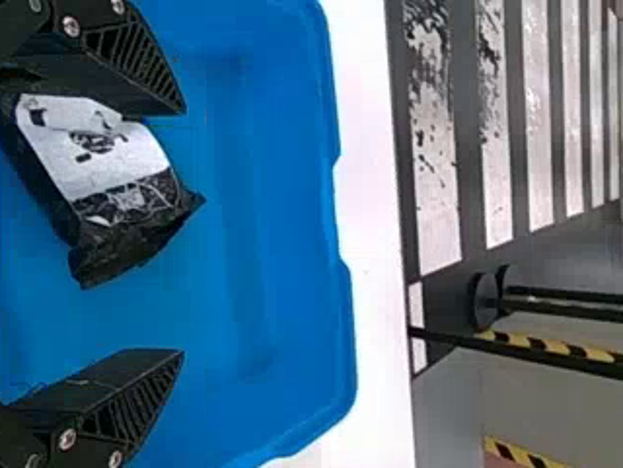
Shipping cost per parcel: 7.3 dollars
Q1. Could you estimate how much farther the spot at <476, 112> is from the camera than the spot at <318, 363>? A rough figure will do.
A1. Close to 1968 mm.

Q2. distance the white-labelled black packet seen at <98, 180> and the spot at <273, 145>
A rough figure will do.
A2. Approximately 137 mm.

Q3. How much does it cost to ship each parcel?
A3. Shipping each parcel costs 7.3 dollars.

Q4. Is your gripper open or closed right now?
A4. My gripper is open, with its two black fingers spread wide apart.

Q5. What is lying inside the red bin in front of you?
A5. The bin is actually blue, and a black plastic packet with a white label is lying in it.

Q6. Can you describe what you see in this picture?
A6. Two black ribbed gripper fingers reach over a blue plastic bin holding a black packet with a white label, with a white surface beside it and a striped dark-and-light structure and yellow-and-black striped markings beyond.

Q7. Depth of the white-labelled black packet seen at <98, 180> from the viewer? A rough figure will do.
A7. About 230 mm.

